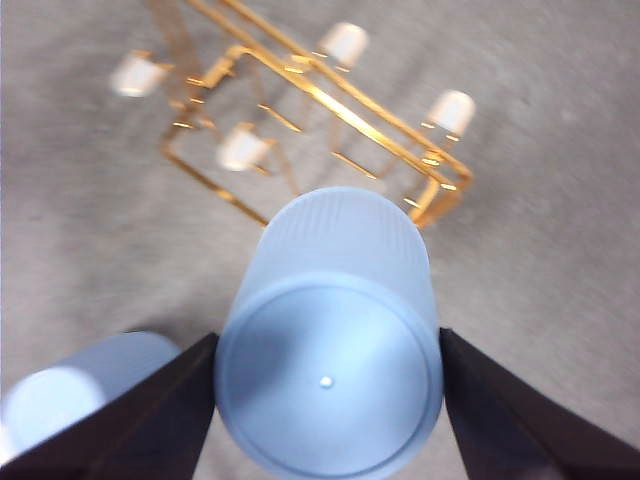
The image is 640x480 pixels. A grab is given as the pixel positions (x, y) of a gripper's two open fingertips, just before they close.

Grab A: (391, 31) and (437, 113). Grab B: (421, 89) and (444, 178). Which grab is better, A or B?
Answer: B

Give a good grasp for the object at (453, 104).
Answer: [[415, 111], [467, 145]]

